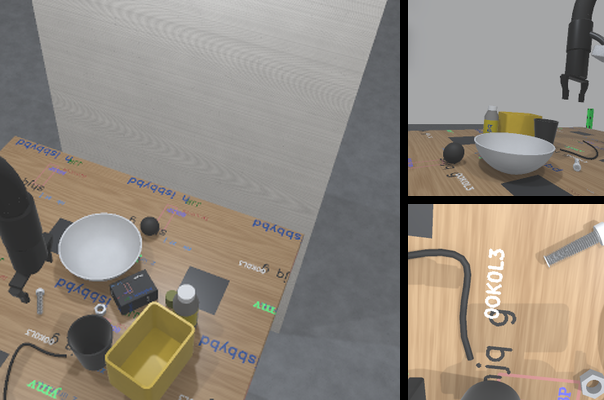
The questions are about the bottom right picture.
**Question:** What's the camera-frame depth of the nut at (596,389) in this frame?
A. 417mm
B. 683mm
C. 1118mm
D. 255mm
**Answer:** D

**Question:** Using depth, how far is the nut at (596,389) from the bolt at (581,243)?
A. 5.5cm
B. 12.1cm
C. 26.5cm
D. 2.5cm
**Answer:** B

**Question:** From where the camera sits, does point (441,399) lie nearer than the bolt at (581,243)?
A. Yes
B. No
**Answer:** B

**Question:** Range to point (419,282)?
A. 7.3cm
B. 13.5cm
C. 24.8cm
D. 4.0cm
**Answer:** C

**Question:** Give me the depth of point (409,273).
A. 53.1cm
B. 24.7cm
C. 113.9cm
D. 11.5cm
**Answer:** B

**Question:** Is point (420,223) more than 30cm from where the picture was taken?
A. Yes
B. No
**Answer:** B

